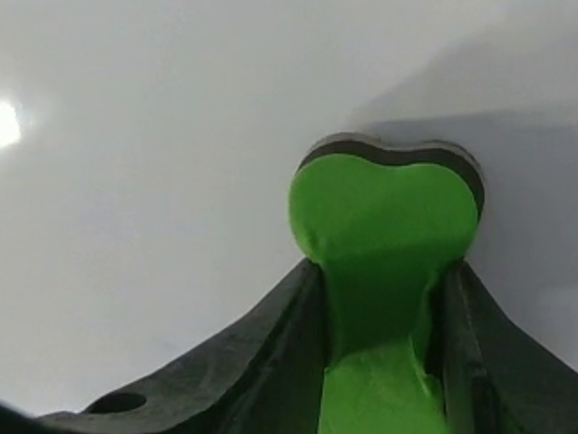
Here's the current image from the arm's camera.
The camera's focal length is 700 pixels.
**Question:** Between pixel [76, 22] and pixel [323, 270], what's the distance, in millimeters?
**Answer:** 76

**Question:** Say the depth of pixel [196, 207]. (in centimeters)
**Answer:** 16.3

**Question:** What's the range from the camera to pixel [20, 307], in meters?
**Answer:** 0.191

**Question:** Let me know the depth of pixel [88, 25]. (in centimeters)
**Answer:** 15.6

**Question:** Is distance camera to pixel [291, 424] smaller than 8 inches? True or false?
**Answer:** True

